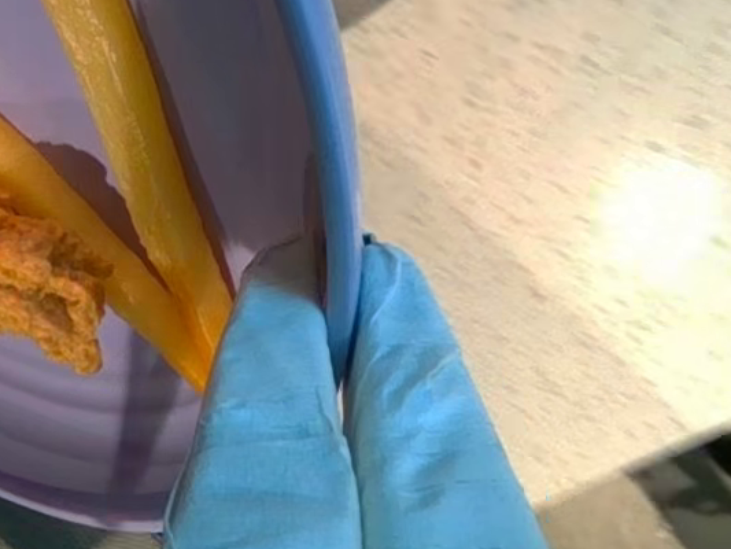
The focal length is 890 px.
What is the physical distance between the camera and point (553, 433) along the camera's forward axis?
1.108 ft

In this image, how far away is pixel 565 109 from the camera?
272 millimetres

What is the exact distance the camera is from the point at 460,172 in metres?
0.30

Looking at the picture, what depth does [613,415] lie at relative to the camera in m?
0.32

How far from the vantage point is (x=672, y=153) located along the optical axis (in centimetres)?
26.7

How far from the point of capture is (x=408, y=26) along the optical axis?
27.9 cm

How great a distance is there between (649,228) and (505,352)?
0.07 metres

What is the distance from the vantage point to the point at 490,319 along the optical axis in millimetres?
323

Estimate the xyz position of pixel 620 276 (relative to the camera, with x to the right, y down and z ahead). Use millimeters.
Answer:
(79, 1, 294)

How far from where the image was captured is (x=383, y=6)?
0.915 feet

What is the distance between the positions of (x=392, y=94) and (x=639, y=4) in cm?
7.8

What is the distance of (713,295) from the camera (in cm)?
28.4

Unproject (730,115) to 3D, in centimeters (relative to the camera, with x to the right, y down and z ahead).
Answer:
(9.6, -4.2, 25.5)

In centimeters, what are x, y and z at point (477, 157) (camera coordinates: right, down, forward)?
(3.4, -3.7, 29.2)
